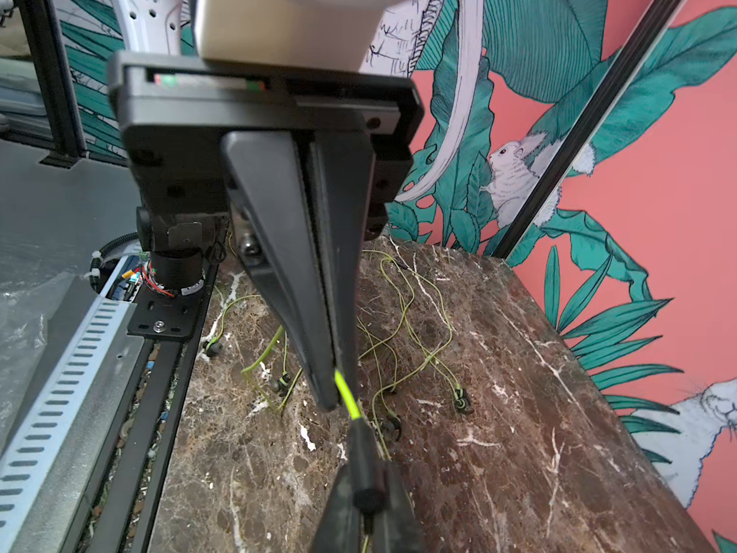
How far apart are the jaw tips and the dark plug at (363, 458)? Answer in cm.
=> 1.7 cm
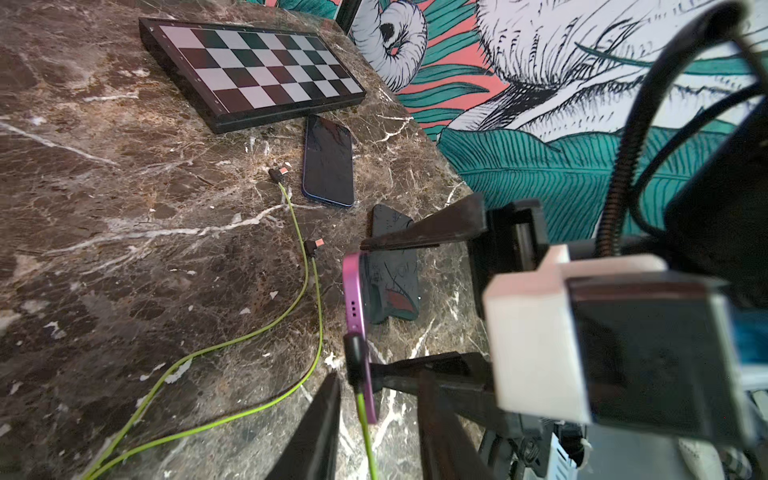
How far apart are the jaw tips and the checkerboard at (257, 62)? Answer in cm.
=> 41.5 cm
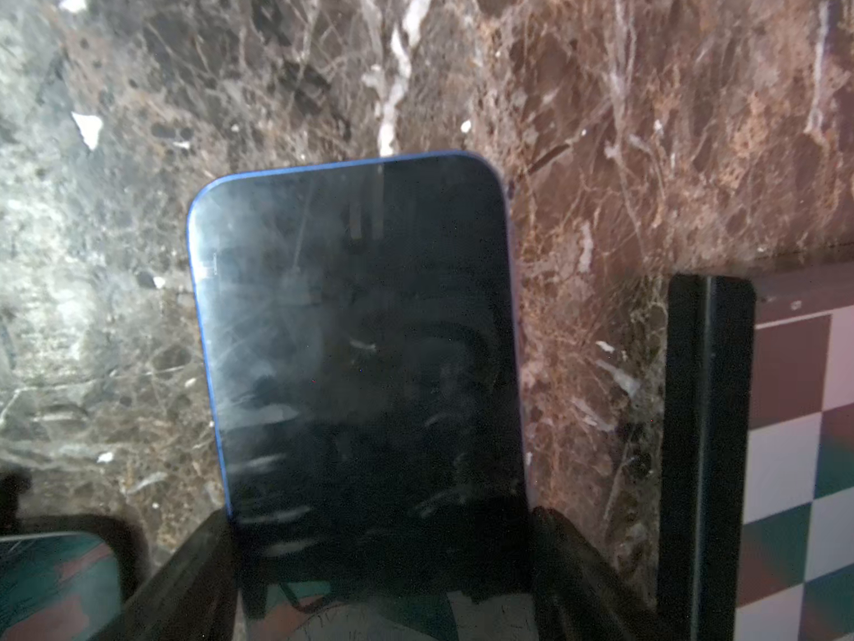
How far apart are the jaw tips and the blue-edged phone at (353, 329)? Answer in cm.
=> 4.9 cm
